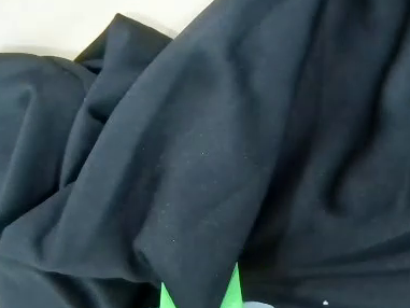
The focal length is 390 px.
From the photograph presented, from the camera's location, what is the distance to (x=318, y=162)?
0.133 metres

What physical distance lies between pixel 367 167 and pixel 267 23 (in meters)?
0.060

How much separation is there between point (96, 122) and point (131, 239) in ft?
0.143

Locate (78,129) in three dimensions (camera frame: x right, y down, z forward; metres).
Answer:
(-0.046, -0.009, 0.138)

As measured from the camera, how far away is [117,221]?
127 millimetres

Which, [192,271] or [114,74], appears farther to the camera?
[114,74]

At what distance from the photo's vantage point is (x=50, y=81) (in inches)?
5.78

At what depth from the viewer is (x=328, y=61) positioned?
0.127 metres

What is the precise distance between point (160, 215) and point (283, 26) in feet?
0.235

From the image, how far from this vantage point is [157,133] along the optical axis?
124mm

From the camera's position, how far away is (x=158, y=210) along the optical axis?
0.396ft

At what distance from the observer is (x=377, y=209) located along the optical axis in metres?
0.132

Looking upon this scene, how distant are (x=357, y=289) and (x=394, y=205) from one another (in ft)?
0.126

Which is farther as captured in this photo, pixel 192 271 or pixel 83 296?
pixel 83 296

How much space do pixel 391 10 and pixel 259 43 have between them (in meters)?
0.050

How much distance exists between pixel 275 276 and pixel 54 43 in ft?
0.451

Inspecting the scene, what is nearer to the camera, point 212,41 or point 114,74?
point 212,41

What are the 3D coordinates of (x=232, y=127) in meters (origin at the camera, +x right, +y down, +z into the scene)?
(0.008, -0.008, 0.120)

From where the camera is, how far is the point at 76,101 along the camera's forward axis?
0.145 metres

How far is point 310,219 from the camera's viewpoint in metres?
0.136

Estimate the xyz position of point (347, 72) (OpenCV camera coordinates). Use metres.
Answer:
(0.048, -0.029, 0.127)
